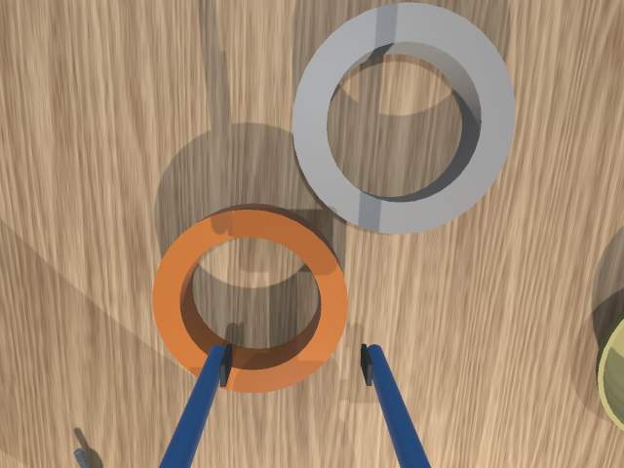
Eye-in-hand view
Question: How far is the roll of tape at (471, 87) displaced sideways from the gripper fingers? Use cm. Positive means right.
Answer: 8.6

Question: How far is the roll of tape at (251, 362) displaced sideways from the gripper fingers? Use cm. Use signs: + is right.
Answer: -2.7

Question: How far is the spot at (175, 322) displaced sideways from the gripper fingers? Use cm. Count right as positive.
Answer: -6.6

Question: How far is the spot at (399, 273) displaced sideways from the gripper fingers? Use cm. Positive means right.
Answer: 6.1

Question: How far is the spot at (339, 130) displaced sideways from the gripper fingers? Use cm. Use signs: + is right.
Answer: 2.4

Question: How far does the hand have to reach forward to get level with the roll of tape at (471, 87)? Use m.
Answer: 0.032

